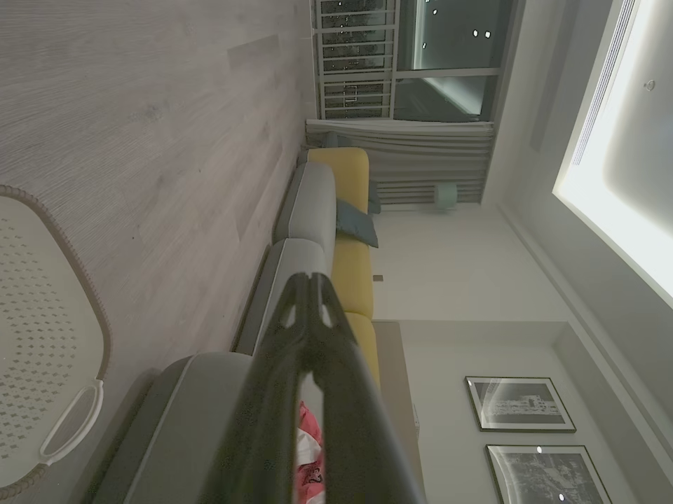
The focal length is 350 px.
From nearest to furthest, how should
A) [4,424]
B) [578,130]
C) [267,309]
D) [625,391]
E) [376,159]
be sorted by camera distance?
1. [4,424]
2. [267,309]
3. [625,391]
4. [578,130]
5. [376,159]

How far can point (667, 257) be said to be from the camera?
8.621ft

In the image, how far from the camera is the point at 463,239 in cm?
394.6

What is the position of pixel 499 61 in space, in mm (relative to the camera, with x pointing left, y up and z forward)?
(-1943, 2278, 4060)

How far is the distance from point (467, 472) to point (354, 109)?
377.8 cm

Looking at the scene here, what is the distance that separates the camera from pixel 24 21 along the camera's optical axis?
47.1 cm

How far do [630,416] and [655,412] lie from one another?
181mm

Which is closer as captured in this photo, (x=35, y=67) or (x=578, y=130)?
(x=35, y=67)

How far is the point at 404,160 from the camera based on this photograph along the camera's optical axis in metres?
4.24

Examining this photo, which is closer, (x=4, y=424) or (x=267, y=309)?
(x=4, y=424)

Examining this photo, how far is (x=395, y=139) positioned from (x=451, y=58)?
3.827 feet

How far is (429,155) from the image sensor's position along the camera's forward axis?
4209 millimetres

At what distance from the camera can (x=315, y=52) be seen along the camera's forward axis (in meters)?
3.74

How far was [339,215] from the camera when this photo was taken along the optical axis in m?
3.09

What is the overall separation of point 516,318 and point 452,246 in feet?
3.60

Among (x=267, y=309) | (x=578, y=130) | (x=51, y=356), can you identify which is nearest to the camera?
(x=51, y=356)

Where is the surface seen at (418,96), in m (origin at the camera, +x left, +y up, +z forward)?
(-1.013, 1.931, 4.226)

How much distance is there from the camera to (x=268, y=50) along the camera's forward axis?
2.11 m

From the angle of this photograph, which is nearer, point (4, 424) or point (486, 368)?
point (4, 424)

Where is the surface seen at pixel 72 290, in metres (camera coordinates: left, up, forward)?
(0.355, -0.053, 0.437)

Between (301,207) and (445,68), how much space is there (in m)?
3.00

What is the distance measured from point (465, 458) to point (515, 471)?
327 mm

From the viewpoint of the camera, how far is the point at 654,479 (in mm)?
2114
